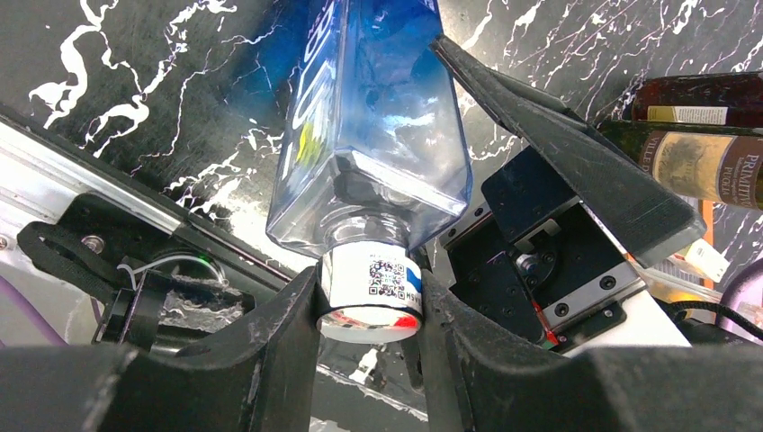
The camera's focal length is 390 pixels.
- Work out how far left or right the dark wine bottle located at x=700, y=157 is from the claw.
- 30.9 centimeters right
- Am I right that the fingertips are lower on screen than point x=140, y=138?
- Yes
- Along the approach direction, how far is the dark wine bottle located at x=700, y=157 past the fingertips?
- About 19.4 centimeters
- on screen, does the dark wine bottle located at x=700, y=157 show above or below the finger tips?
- Above
